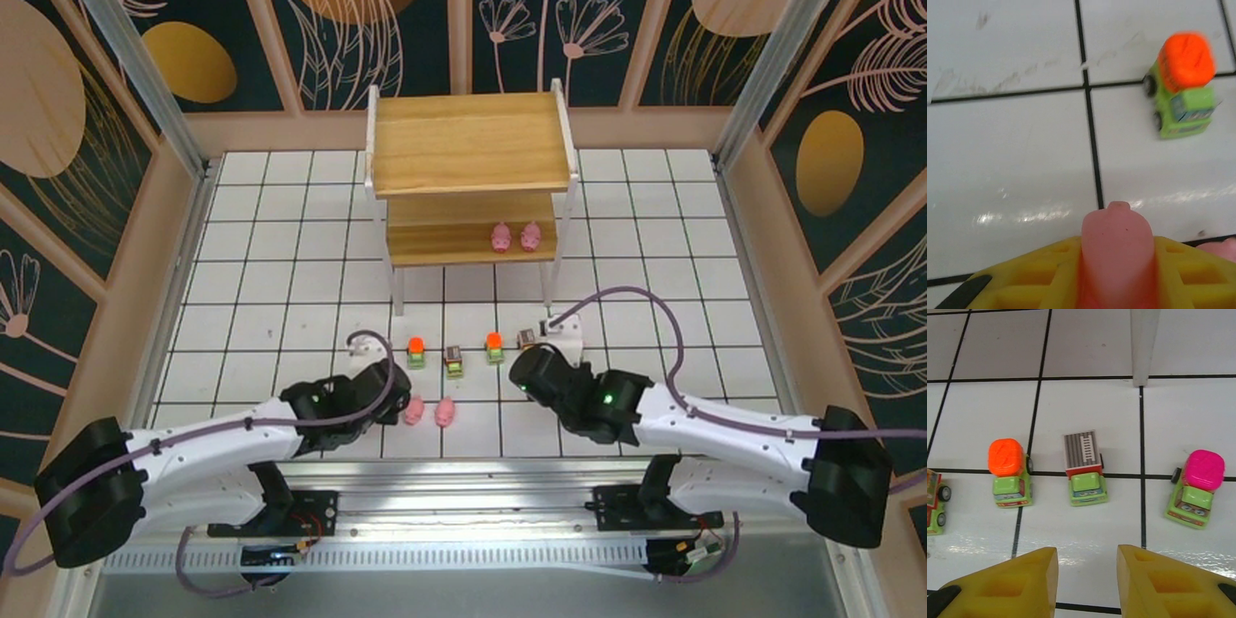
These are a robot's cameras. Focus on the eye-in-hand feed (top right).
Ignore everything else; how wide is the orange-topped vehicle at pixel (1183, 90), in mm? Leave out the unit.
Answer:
40
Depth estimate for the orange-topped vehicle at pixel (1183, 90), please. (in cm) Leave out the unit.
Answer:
12.9
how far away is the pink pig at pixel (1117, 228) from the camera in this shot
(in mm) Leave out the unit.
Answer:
84
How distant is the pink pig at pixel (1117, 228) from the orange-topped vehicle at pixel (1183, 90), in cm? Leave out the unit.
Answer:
8.0
